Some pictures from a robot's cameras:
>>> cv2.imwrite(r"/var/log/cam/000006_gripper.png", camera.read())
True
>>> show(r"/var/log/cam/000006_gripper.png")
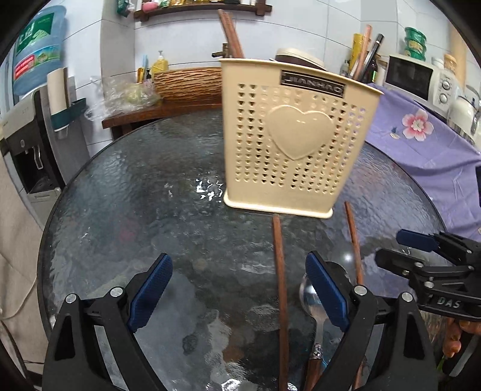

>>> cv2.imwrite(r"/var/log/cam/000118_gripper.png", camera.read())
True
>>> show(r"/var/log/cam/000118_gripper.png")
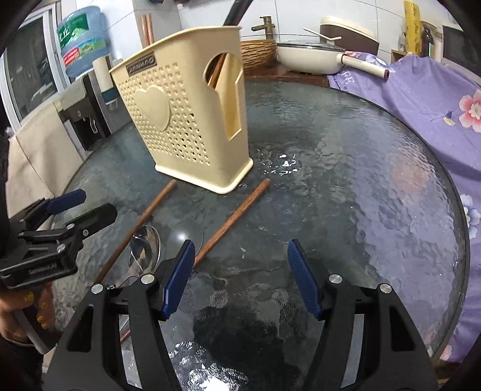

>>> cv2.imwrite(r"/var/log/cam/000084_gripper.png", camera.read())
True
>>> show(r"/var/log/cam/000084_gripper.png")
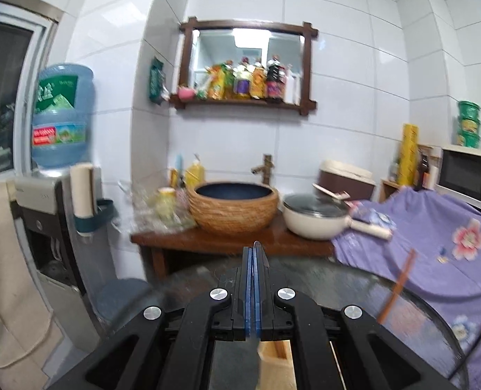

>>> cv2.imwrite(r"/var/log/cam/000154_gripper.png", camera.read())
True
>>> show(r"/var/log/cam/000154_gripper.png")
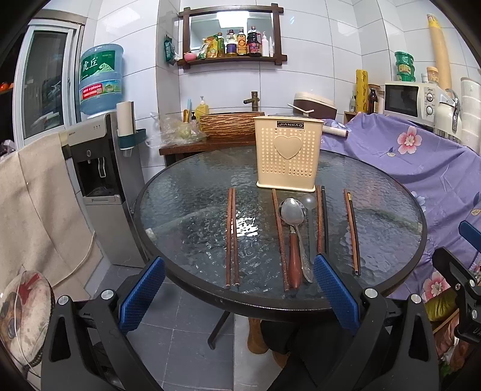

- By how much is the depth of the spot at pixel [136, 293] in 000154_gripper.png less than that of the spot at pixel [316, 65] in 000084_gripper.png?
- 91.7 centimetres
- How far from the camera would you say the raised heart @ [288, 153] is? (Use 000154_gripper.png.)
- About 35.9 centimetres
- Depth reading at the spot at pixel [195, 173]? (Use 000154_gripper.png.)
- About 52.2 centimetres
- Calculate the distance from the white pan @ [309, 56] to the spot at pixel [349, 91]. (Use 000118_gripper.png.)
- About 18.5 centimetres
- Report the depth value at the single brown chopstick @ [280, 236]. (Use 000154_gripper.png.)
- About 26.1 centimetres
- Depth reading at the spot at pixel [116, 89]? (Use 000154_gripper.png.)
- About 66.2 centimetres
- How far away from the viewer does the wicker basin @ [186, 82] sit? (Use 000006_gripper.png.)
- About 56.5 centimetres
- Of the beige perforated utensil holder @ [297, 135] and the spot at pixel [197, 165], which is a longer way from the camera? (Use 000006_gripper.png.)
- The spot at pixel [197, 165]
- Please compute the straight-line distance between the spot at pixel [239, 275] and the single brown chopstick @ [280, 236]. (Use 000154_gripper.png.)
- About 8.8 centimetres
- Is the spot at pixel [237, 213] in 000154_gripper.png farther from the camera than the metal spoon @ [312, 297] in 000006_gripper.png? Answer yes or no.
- Yes
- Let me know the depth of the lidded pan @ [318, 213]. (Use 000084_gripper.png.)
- About 73.9 centimetres
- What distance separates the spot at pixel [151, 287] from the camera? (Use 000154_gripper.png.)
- About 8.6 centimetres
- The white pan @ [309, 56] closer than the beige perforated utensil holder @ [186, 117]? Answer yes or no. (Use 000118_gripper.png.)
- No
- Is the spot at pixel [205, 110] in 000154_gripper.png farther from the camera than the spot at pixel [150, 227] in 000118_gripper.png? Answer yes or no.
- Yes
